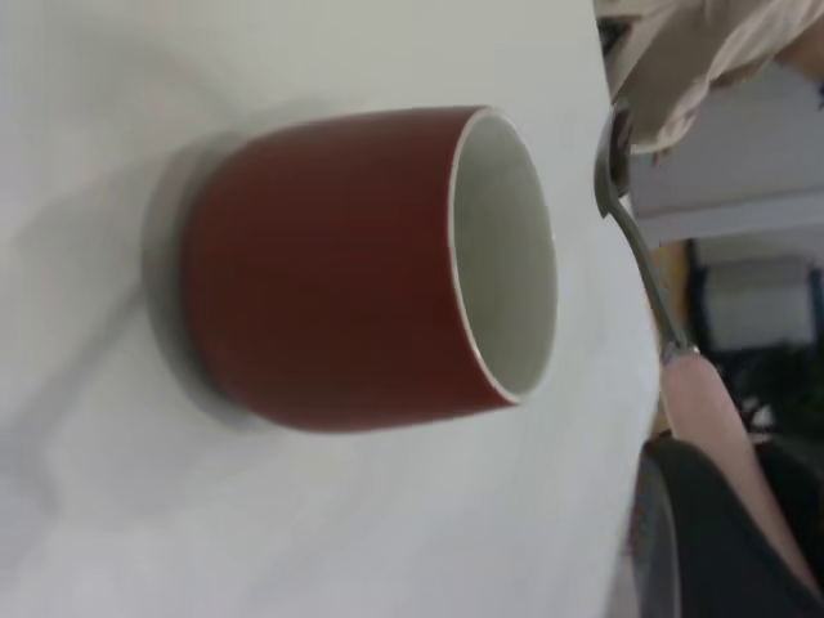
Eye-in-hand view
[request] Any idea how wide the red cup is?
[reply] 11.5 cm
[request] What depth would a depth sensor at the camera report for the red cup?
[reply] 18.8 cm
